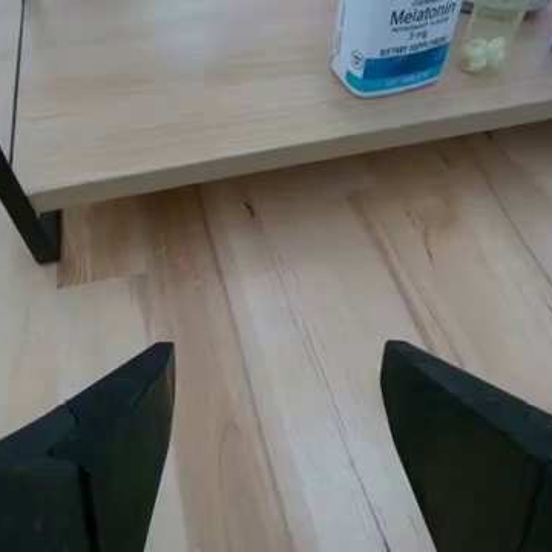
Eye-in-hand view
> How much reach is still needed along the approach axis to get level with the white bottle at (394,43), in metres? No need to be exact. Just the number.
0.15
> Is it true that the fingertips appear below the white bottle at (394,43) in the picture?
yes
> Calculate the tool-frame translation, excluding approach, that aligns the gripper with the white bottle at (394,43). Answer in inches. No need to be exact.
right by 2; up by 3
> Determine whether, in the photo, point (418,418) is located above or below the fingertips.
below
